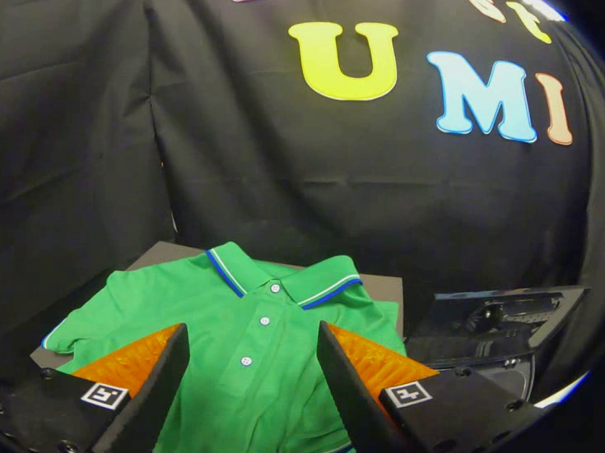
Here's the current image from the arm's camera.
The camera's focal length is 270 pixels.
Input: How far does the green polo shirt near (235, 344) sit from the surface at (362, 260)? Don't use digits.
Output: seventy-three centimetres
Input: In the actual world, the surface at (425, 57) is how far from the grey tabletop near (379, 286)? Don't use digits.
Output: seventy-six centimetres
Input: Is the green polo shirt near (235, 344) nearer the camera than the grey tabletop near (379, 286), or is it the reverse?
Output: the green polo shirt
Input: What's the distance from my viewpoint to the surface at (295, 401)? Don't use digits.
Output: sixteen centimetres
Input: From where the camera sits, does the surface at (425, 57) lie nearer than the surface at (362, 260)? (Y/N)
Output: Y
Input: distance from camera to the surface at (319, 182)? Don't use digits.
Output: eighty-one centimetres
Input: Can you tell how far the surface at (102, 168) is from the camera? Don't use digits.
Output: fifty-nine centimetres
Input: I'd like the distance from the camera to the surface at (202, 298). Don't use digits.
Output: twenty-seven centimetres
